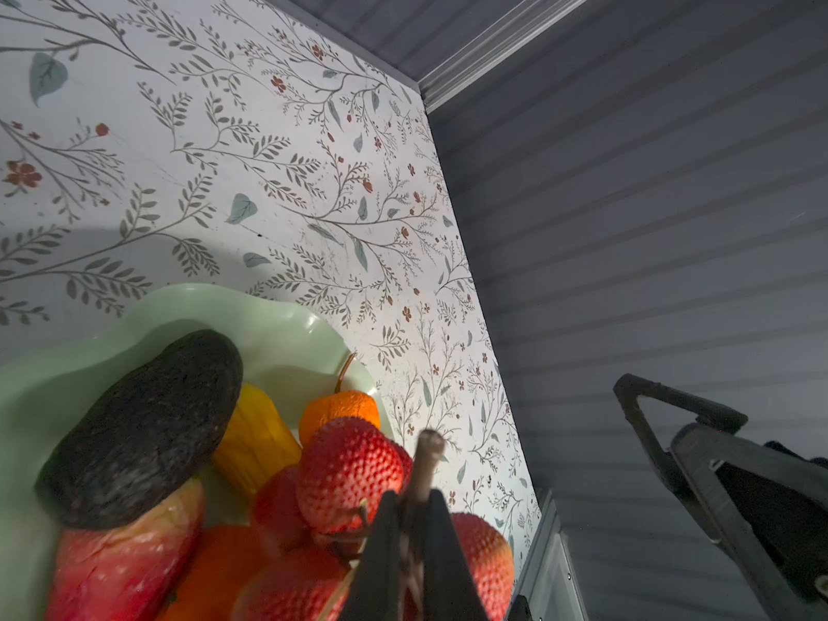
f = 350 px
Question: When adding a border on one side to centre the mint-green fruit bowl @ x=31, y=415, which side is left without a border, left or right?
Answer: right

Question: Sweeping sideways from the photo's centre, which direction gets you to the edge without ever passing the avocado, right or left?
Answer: right

